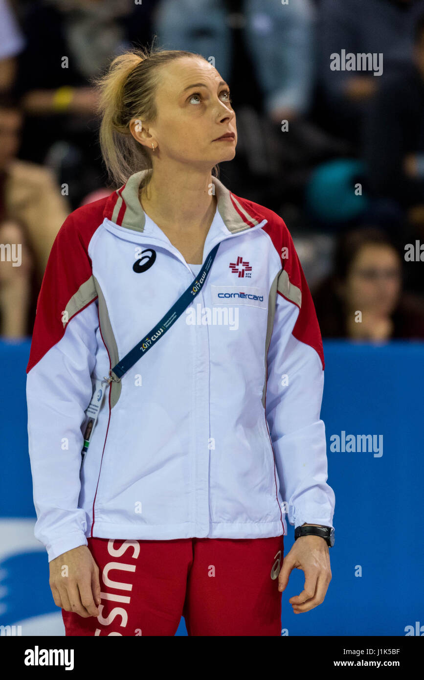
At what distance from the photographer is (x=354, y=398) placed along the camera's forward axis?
485 centimetres

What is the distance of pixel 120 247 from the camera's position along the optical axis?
3627 mm

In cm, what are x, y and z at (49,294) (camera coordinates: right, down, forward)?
(-35, -10, 365)

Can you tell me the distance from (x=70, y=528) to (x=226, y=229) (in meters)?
0.73

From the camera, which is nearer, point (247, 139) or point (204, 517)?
point (204, 517)

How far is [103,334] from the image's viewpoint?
142 inches

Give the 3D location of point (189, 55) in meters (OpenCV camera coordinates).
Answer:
(-0.05, -0.62, 3.75)

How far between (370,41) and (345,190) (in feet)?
2.89

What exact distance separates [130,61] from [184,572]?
1.19 m

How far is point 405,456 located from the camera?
480 cm

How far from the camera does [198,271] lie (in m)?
3.67

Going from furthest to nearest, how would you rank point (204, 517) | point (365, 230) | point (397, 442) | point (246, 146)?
point (246, 146), point (365, 230), point (397, 442), point (204, 517)

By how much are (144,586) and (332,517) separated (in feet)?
1.51

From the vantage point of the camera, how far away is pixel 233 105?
8375mm

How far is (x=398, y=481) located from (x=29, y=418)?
59.3 inches

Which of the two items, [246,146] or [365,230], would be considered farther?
[246,146]

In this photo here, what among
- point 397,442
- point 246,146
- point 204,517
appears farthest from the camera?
point 246,146

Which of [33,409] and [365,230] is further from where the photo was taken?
[365,230]

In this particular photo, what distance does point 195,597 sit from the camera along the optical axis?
356cm

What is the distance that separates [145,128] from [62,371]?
1.94ft

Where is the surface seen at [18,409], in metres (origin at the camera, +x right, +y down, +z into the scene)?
(-0.55, 0.20, 4.85)

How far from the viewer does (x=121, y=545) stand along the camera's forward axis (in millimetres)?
3541

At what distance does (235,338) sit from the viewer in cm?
358
